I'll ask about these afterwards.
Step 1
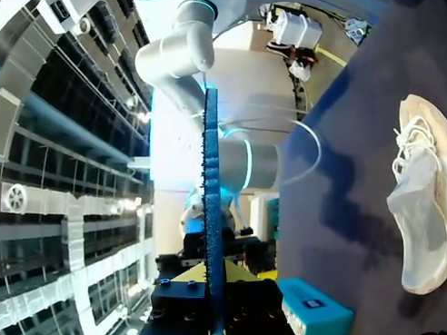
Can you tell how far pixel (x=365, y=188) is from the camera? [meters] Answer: 0.356 meters
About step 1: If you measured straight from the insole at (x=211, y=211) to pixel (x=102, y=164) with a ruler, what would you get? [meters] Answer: 6.413 meters
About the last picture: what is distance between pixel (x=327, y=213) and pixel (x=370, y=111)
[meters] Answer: 0.330 meters
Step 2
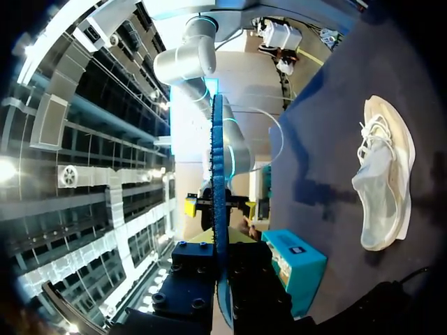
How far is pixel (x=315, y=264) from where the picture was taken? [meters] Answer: 0.321 meters
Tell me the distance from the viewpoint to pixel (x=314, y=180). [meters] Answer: 0.475 meters
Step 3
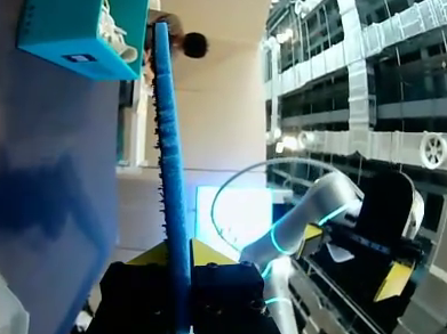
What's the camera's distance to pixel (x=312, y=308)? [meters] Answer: 5.697 meters
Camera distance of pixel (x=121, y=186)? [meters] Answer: 2.153 meters
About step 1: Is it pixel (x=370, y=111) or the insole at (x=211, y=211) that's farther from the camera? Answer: Pixel (x=370, y=111)
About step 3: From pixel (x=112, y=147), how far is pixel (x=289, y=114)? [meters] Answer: 7.076 meters
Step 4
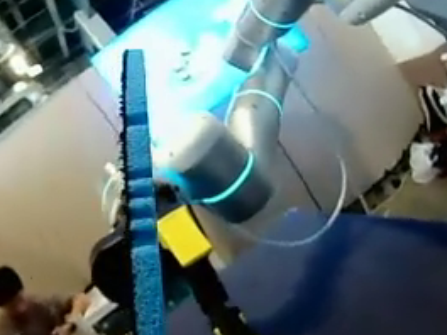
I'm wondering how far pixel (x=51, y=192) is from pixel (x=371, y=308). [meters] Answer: 2.185 meters
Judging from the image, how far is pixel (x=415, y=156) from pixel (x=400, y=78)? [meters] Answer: 0.857 meters
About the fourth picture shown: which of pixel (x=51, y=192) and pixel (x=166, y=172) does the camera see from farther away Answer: Pixel (x=51, y=192)
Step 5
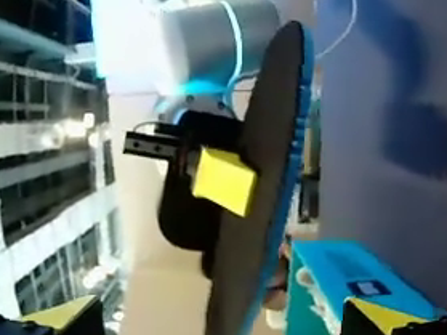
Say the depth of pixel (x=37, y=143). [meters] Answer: 5.540 meters
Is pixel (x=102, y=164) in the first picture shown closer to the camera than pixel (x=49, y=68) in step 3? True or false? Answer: False
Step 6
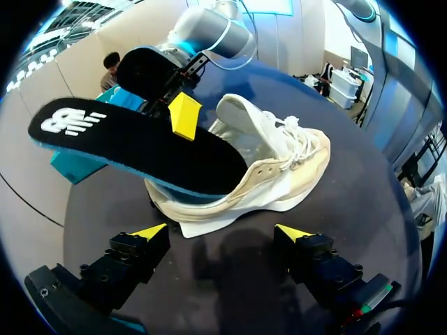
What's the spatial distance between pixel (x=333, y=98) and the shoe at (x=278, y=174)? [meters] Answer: 2.441 meters
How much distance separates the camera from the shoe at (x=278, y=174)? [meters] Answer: 0.158 meters
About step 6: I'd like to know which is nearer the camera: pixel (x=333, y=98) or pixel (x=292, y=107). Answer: Pixel (x=292, y=107)
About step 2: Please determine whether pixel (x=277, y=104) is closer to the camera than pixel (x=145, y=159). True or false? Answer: True
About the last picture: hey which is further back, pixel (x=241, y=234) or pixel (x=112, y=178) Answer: Pixel (x=112, y=178)
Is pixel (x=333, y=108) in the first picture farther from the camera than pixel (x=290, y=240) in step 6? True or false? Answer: True
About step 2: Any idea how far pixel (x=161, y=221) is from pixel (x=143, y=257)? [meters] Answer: 2.115 meters
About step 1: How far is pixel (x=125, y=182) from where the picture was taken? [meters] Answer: 6.419 meters
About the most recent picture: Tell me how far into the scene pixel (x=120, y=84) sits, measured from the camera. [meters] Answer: 0.130 meters
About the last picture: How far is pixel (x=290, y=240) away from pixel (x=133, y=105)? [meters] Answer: 0.600 meters
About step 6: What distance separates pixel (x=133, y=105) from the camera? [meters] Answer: 0.445 meters
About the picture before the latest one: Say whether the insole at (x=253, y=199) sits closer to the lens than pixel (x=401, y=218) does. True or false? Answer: True
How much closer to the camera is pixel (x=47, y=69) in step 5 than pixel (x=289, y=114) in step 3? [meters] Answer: 1.259 meters
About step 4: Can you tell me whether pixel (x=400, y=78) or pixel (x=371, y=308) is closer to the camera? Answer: Pixel (x=371, y=308)
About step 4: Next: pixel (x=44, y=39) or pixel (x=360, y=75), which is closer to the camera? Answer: Pixel (x=360, y=75)
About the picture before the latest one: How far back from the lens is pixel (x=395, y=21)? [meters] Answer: 0.471 meters
